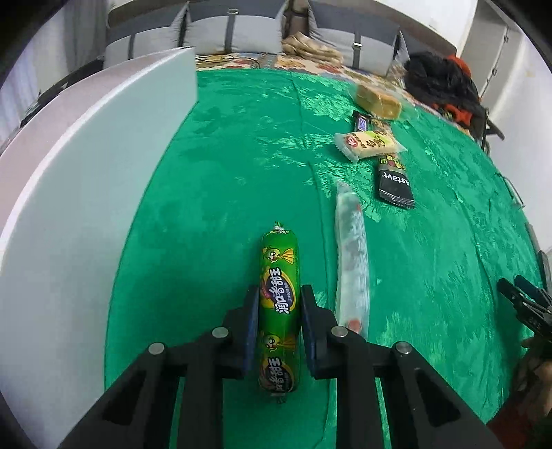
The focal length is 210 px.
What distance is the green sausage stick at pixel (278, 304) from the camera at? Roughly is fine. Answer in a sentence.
It's roughly 10 centimeters from the lens.
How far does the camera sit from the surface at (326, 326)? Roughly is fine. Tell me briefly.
Roughly 8 centimeters from the viewpoint.
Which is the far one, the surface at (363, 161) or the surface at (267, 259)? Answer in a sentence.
That would be the surface at (363, 161).
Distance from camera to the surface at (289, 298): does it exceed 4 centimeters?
yep
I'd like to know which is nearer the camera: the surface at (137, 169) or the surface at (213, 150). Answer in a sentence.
The closer one is the surface at (137, 169).
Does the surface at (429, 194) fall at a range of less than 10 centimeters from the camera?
nope
